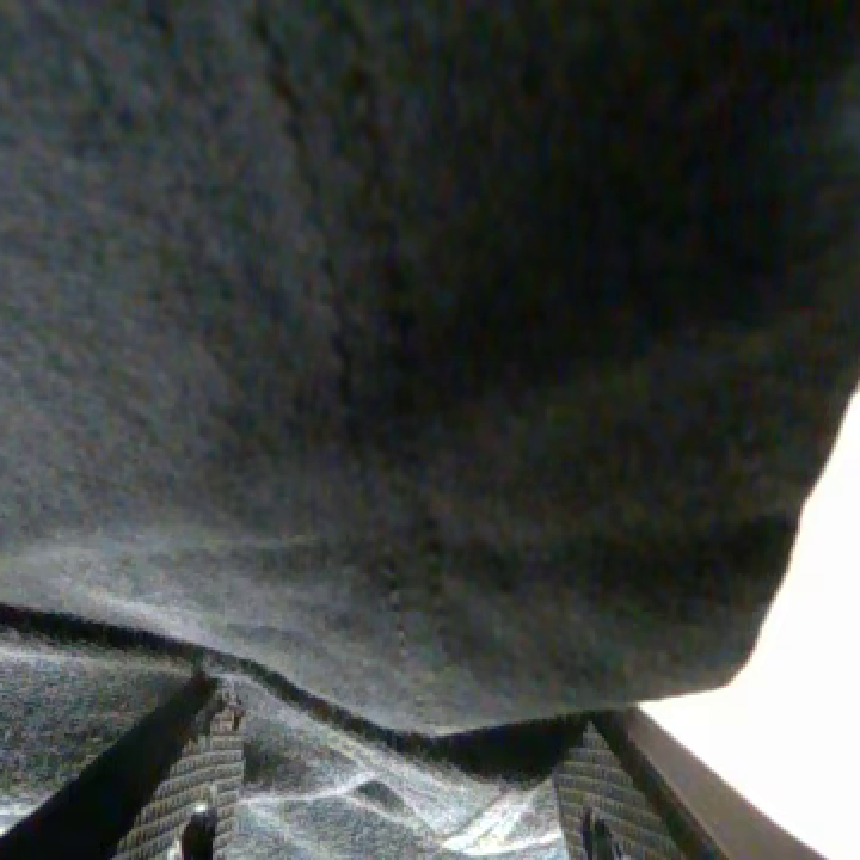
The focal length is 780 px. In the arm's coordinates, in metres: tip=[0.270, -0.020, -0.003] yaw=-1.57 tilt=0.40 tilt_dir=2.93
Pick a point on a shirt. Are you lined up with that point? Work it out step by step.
Shirt: pixel (311, 314)
Going straight down, the gripper lands at: (395, 712)
Error right in the picture ≈ -0.006 m
Error up in the picture ≈ 0.058 m
Picture right, in the arm's axes = (cos(yaw), sin(yaw)) = (cos(-1.57), sin(-1.57)) = (0.001, -1.000)
Picture up, in the arm's axes = (-sin(yaw), cos(yaw)) = (1.000, 0.001)
Move = error right × picture right + error up × picture up = -0.006 × (0.001, -1.000) + 0.058 × (1.000, 0.001) = (0.058, 0.006) m
Goal = tip + move = (0.270, -0.020) + (0.058, 0.006) = (0.328, -0.014) m
Distance to move = √(0.058² + 0.006²) = 0.058 m
Lined up (within 0.02 m)? 0.058 ≥ 0.02, so no
